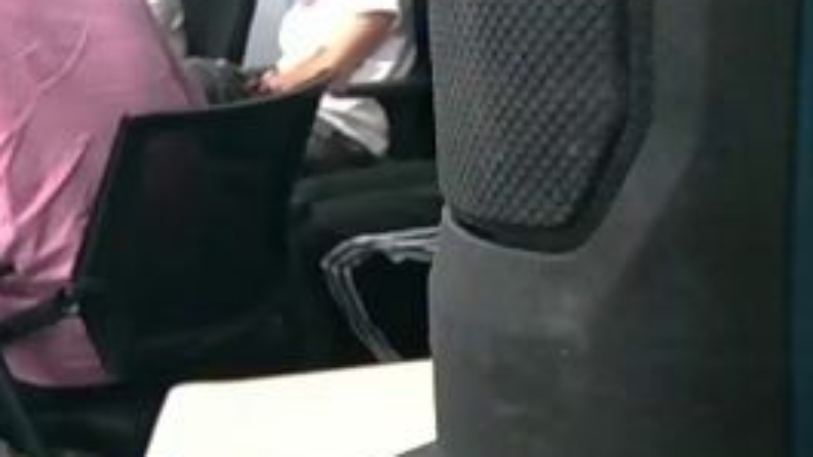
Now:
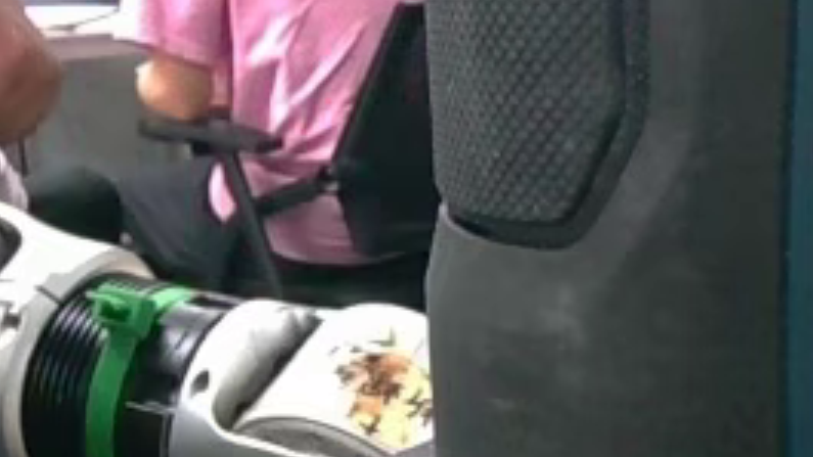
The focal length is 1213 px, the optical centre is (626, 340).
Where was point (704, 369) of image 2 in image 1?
moved
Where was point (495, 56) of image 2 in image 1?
on the gripper
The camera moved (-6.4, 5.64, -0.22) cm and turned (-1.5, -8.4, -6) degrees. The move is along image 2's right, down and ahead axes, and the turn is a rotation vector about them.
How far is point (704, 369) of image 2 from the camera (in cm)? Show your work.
Match in image 1: it moved, so can't triangulate
Estimated depth ~ 6.4 cm
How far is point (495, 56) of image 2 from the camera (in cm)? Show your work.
Match in image 1: it moves with the camera, so can't triangulate
Estimated depth ~ 6.5 cm
